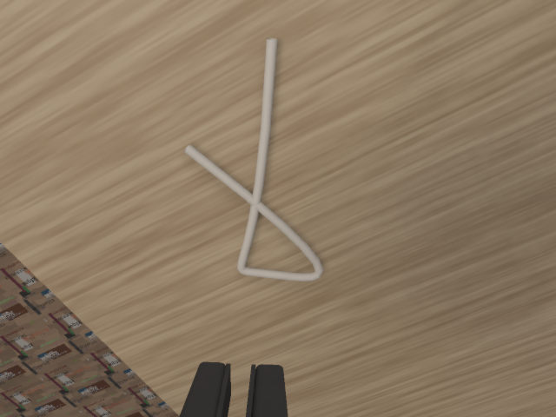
<question>Give the depth of the spot at <327, 310> relative to the camera. No need to be exact.</question>
<answer>It's roughly 36 cm from the lens.</answer>
<question>How far from the camera would you say the spot at <551, 383> is? No need to be exact.</question>
<answer>41 cm from the camera.</answer>
<question>is the spot at <203, 25> closer than 20 cm to the camera
Yes or no?</question>
<answer>No</answer>
<question>Distance of the spot at <48, 325> from the lens? No need to be exact.</question>
<answer>It's about 123 cm away.</answer>
<question>Quick one: depth of the spot at <229, 213>? No need to be exact.</question>
<answer>Around 31 cm.</answer>
<question>Of the spot at <548, 89> and the spot at <370, 278>, which has the smaller depth?</question>
<answer>The spot at <548, 89> is the nearer one.</answer>
<question>How far does the spot at <548, 89> sit from the spot at <551, 383>? No need to be exact.</question>
<answer>Close to 29 cm.</answer>
<question>The spot at <203, 25> is how far from the spot at <370, 278>? No need to be exact.</question>
<answer>22 cm</answer>
